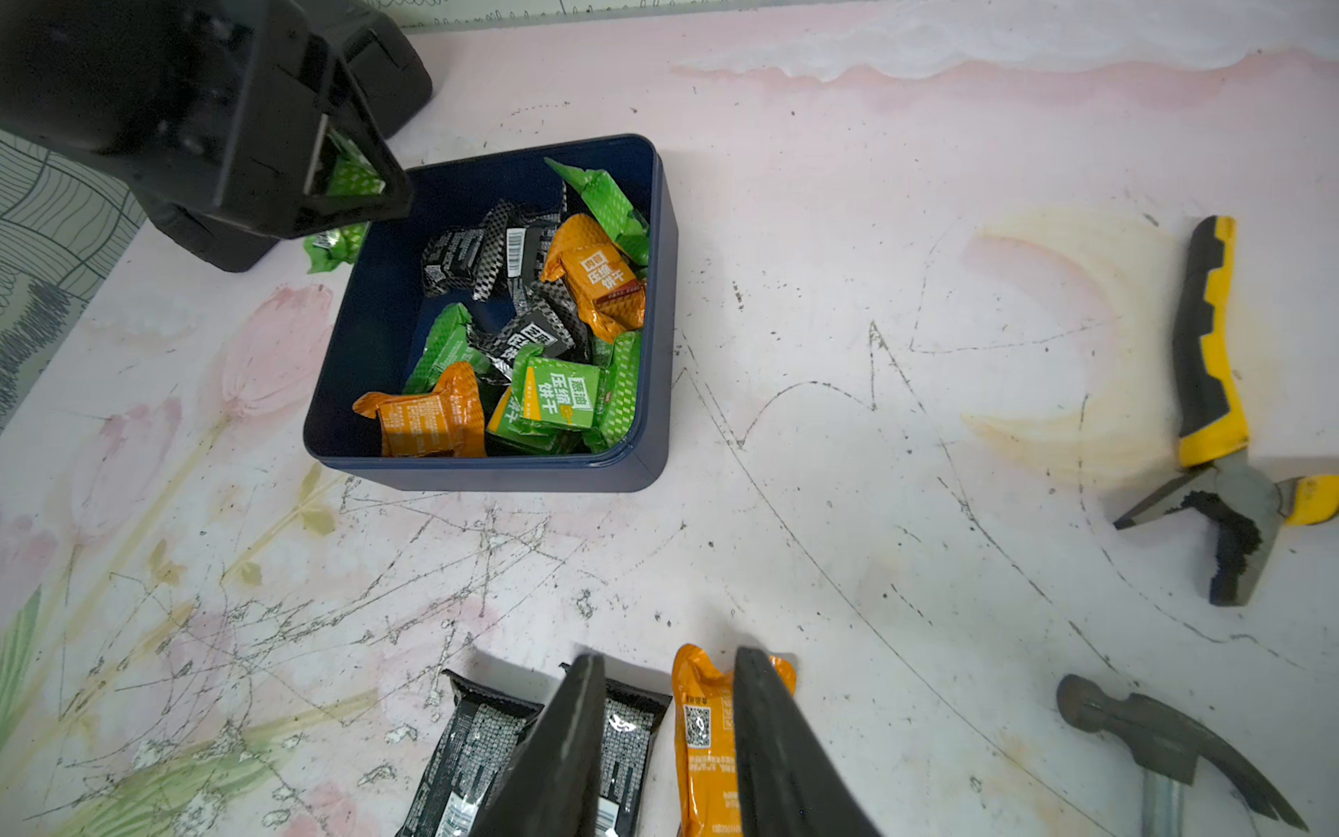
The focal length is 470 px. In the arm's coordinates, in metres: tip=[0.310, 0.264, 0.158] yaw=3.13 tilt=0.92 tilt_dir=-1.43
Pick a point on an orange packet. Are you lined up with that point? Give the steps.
Orange packet: pixel (699, 740)
Spot straight below the gripper: (718, 665)
Error right in the picture ≈ -0.008 m
Error up in the picture ≈ -0.025 m
Picture right, in the arm's axes = (cos(yaw), sin(yaw)) = (cos(3.13), sin(3.13)) = (-1.000, 0.012)
Picture up, in the arm's axes = (-sin(yaw), cos(yaw)) = (-0.012, -1.000)
Move = error right × picture right + error up × picture up = -0.008 × (-1.000, 0.012) + (-0.025) × (-0.012, -1.000) = (0.008, 0.025) m
Goal = tip + move = (0.310, 0.264) + (0.008, 0.025) = (0.318, 0.289) m
Length of the move = √(0.008² + 0.025²) = 0.026 m
Lined up (within 0.02 m)? 0.026 ≥ 0.02, so no
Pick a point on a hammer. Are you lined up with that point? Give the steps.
Hammer: pixel (1159, 732)
Spot straight below the gripper: (718, 665)
Error right in the picture ≈ 0.159 m
Error up in the picture ≈ -0.018 m
Picture right, in the arm's axes = (cos(yaw), sin(yaw)) = (cos(3.13), sin(3.13)) = (-1.000, 0.012)
Picture up, in the arm's axes = (-sin(yaw), cos(yaw)) = (-0.012, -1.000)
Move = error right × picture right + error up × picture up = 0.159 × (-1.000, 0.012) + (-0.018) × (-0.012, -1.000) = (-0.159, 0.020) m
Goal = tip + move = (0.310, 0.264) + (-0.159, 0.020) = (0.151, 0.284) m
Length of the move = √((-0.159)² + 0.020²) = 0.160 m
Lined up (within 0.02 m)? 0.160 ≥ 0.02, so no
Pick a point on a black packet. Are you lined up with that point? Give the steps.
Black packet: pixel (464, 768)
Spot straight below the gripper: (718, 665)
Error right in the picture ≈ -0.116 m
Error up in the picture ≈ -0.041 m
Picture right, in the arm's axes = (cos(yaw), sin(yaw)) = (cos(3.13), sin(3.13)) = (-1.000, 0.012)
Picture up, in the arm's axes = (-sin(yaw), cos(yaw)) = (-0.012, -1.000)
Move = error right × picture right + error up × picture up = -0.116 × (-1.000, 0.012) + (-0.041) × (-0.012, -1.000) = (0.116, 0.040) m
Goal = tip + move = (0.310, 0.264) + (0.116, 0.040) = (0.426, 0.304) m
Length of the move = √(0.116² + 0.040²) = 0.123 m
Lined up (within 0.02 m)? 0.123 ≥ 0.02, so no
